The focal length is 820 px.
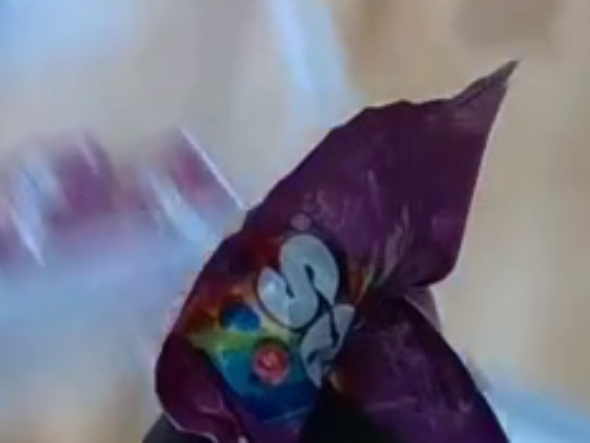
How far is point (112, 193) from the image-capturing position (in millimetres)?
374

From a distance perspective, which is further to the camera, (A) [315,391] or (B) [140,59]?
(B) [140,59]

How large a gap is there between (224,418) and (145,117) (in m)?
0.32

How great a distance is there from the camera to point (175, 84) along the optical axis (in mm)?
394

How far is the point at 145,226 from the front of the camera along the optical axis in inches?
14.32

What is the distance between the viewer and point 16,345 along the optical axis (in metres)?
0.35

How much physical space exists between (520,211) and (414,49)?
90mm

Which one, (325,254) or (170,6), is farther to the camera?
(170,6)

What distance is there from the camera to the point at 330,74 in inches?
14.86

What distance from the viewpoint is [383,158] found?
3.79 inches

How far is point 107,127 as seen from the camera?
1.282 ft

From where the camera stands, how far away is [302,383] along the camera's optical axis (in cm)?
8.6

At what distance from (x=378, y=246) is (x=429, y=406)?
0.90 inches

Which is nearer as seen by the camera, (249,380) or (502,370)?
(249,380)

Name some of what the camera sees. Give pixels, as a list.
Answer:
- purple wrapper (348, 348)

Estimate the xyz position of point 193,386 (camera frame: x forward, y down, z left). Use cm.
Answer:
(8.4, 1.7, 1.1)

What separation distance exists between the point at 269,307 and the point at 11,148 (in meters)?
0.34

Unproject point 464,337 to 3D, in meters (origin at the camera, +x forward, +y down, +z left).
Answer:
(0.316, 0.044, -0.062)
